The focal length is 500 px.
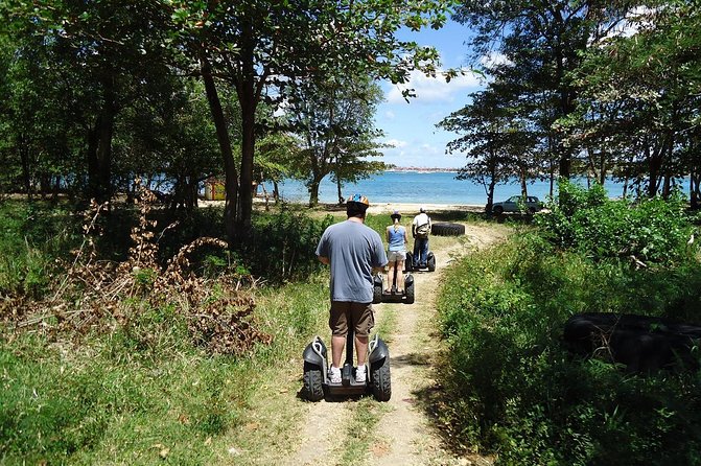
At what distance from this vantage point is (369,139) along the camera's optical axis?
3378 cm

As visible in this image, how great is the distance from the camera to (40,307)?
6.02 m

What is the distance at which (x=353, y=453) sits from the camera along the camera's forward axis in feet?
13.7

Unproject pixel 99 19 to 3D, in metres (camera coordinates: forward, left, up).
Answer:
(8.06, 4.07, 3.47)

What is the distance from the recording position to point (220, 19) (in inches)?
327

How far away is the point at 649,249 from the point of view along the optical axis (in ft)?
34.1

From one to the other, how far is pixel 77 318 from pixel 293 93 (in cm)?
673

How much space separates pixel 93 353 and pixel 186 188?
990cm

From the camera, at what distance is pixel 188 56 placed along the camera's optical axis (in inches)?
371

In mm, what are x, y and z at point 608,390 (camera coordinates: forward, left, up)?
(3979, -2069, -1260)

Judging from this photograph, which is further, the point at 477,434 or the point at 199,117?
the point at 199,117

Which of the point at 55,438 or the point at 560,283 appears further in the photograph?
the point at 560,283

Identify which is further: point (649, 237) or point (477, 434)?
point (649, 237)

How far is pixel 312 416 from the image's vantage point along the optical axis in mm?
4840

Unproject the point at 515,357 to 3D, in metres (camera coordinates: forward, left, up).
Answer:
(4.78, -1.59, -1.20)

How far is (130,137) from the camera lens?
16016 mm

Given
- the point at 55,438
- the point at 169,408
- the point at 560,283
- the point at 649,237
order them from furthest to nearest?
1. the point at 649,237
2. the point at 560,283
3. the point at 169,408
4. the point at 55,438

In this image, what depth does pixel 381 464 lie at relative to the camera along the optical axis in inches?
158

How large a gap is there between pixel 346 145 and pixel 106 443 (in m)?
31.2

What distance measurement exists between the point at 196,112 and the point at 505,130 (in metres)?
18.5

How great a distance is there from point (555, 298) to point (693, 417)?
438cm

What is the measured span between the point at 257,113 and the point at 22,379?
52.0ft

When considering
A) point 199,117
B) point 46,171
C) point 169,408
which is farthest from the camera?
point 46,171
